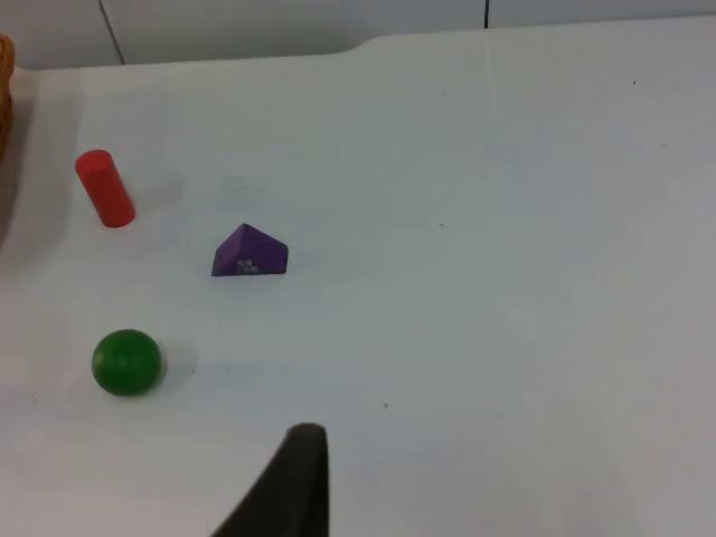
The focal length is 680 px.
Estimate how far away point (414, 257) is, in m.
0.529
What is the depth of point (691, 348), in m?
0.458
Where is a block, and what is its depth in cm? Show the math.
Location: (250, 252)
Edge pixels: (217, 250), (288, 250)
Apparent span = 288 - 217 = 71 px
Physical span ≈ 5.5 cm
Depth = focal length × physical span / apparent span = 680 × 5.5 / 71 = 52.7 cm
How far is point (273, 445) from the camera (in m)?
0.435
